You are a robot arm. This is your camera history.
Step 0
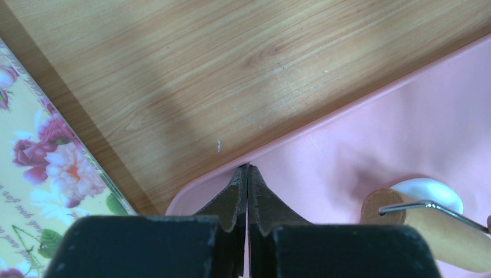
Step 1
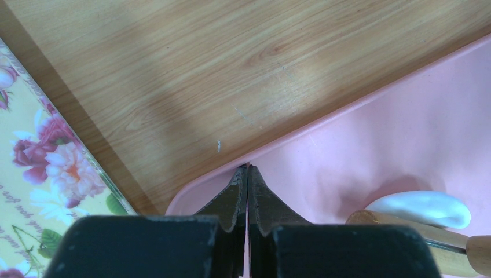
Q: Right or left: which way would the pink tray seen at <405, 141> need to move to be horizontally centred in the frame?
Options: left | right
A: left
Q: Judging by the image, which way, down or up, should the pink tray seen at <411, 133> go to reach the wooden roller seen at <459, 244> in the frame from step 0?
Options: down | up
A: down
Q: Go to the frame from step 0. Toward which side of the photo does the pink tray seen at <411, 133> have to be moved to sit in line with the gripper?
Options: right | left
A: left
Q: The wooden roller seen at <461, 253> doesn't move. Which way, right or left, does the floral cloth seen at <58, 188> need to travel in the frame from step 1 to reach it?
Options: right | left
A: right
